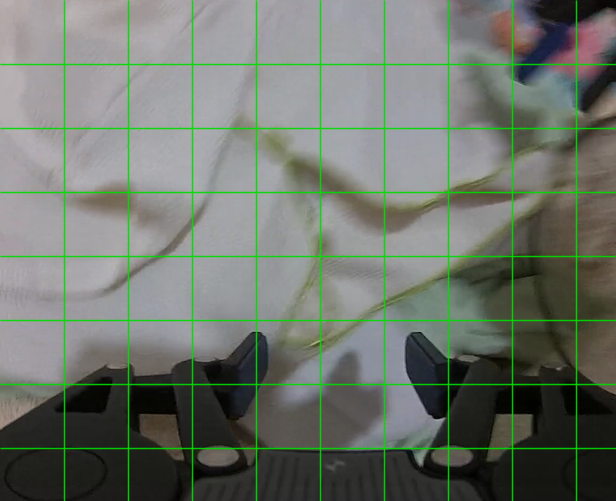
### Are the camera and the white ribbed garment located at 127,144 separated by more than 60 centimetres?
No.

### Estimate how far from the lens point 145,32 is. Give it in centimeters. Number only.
26.4

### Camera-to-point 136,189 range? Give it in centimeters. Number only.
23.7

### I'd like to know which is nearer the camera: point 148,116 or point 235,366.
point 235,366

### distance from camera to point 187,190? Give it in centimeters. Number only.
25.0

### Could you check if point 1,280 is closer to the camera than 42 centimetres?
Yes.

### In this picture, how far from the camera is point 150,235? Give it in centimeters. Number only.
23.6

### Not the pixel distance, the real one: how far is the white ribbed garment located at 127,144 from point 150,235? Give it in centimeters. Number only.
6.6

